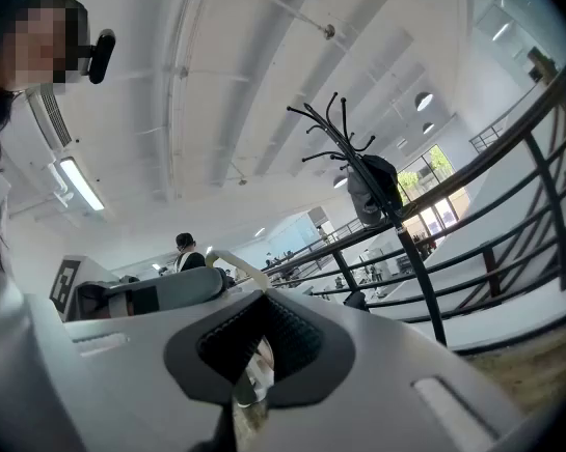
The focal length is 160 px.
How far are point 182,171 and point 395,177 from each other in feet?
11.030

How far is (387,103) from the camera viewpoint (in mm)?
3147

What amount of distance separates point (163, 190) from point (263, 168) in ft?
8.467

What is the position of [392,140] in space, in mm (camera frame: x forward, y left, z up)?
(4619, -3986, 2975)

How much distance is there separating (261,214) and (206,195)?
1580 mm

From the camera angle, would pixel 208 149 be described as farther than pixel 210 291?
Yes

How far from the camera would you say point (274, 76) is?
6.370ft

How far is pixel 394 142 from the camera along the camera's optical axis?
476.2 centimetres

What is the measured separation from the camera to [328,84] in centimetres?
246.9

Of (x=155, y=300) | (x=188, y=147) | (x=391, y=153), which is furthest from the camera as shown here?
(x=391, y=153)

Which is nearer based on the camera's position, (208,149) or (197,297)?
(197,297)

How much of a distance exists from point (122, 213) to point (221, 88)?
3342 mm

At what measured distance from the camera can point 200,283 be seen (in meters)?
0.116

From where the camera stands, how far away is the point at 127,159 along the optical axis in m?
1.720

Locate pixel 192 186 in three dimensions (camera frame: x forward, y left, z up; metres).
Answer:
(3.321, 2.166, 0.950)

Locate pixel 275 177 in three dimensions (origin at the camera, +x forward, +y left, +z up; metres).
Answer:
(4.844, 0.220, 1.543)

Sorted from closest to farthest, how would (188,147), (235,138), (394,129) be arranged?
(188,147) → (235,138) → (394,129)

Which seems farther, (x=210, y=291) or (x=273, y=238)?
(x=273, y=238)

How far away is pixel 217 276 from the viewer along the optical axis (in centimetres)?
12.4

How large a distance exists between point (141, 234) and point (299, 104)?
4.593 meters

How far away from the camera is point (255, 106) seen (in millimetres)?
2342

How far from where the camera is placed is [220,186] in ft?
12.469

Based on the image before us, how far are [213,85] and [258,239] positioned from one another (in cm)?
458.4
